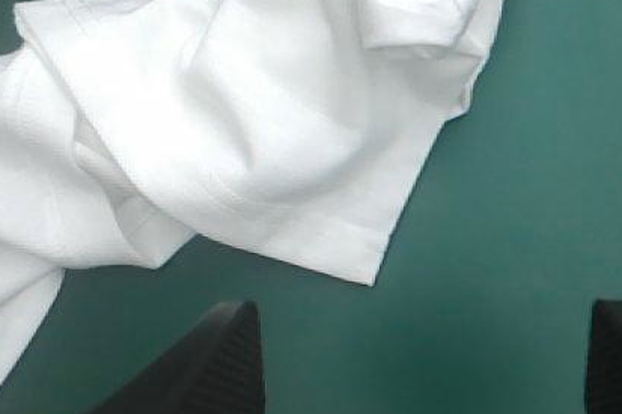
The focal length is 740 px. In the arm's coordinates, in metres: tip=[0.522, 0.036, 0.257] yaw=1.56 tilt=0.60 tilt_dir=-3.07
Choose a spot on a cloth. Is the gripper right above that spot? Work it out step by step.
Cloth: at (264, 118)
Going straight down, the gripper lands at: (435, 346)
Offset right in the image ≈ -0.061 m
Offset up in the image ≈ 0.078 m
Image right, in the arm's axes = (cos(yaw), sin(yaw)) = (cos(1.56), sin(1.56)) = (0.011, 1.000)
Image up, in the arm's axes = (-sin(yaw), cos(yaw)) = (-1.000, 0.011)
Move = offset right × image right + offset up × image up = -0.061 × (0.011, 1.000) + 0.078 × (-1.000, 0.011) = (-0.079, -0.060) m
Goal = tip + move = (0.522, 0.036) + (-0.079, -0.060) = (0.443, -0.024) m
Length of the move = √((-0.079)² + (-0.060)²) = 0.099 m
Lined up (within 0.02 m)? 0.099 ≥ 0.02, so no
